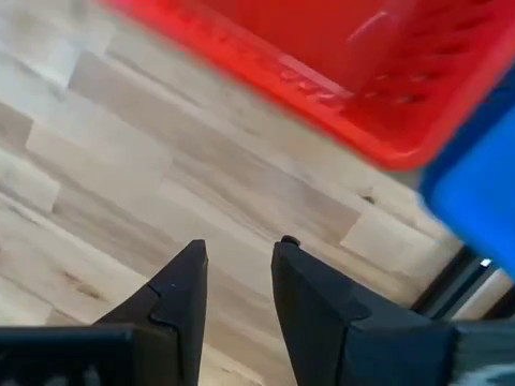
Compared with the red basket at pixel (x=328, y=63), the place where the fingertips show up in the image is lower.
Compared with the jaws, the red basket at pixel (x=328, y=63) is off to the right.
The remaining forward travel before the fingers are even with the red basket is 0.21 meters.
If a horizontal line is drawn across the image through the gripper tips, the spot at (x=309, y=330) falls below it.
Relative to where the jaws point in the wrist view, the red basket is 0.06 meters up.
